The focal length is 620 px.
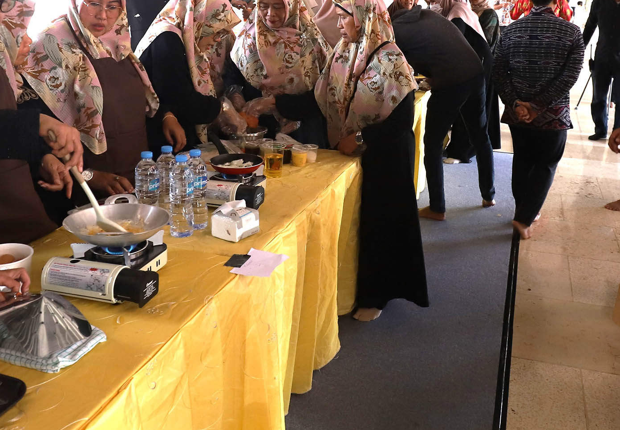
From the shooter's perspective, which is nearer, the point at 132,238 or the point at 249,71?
the point at 132,238

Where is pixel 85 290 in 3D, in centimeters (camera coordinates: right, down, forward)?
(-46, 15, 133)

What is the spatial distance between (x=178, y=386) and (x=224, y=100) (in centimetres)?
171

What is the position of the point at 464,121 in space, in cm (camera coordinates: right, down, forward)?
(109, -65, 424)

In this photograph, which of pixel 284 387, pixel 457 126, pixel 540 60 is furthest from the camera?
pixel 457 126

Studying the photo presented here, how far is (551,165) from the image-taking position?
3.44 meters

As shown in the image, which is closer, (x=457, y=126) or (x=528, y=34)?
(x=528, y=34)

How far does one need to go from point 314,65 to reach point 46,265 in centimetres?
175

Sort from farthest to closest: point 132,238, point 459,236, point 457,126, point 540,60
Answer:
point 457,126 → point 459,236 → point 540,60 → point 132,238

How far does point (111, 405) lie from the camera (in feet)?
3.44

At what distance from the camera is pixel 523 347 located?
260cm

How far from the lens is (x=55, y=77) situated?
1.97 metres

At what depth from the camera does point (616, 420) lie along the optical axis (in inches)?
83.9

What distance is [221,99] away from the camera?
9.21 ft

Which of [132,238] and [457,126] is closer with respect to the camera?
[132,238]

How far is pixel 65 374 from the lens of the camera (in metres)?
1.11

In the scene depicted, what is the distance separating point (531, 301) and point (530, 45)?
1358 mm

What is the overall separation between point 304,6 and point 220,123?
2.20ft

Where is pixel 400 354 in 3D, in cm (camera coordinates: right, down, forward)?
(37, 57, 255)

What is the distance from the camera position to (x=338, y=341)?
98.4 inches

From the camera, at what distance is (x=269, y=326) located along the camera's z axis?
5.35 ft

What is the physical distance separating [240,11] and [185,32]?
101 inches

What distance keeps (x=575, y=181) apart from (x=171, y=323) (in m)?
4.39
